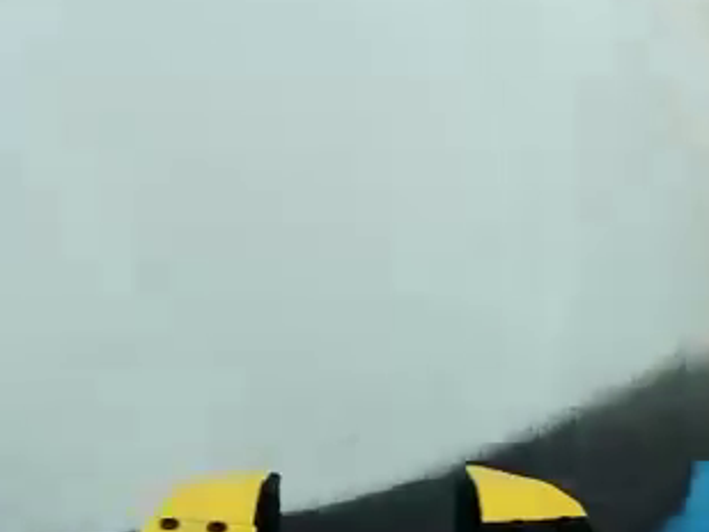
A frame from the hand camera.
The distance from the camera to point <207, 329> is 21 centimetres.
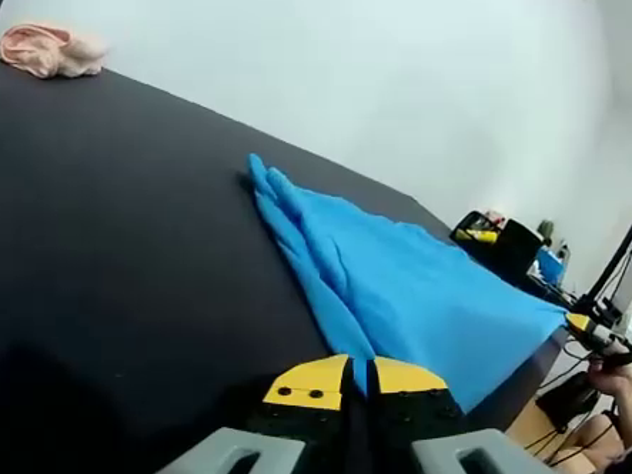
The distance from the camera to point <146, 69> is 47 centimetres.
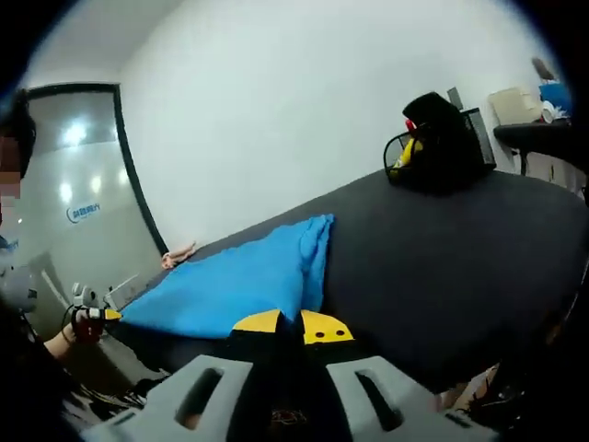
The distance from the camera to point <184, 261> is 82 centimetres.
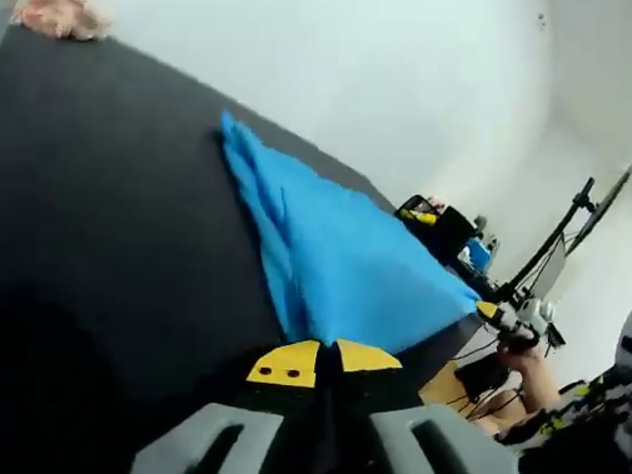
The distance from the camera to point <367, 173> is 102 centimetres.
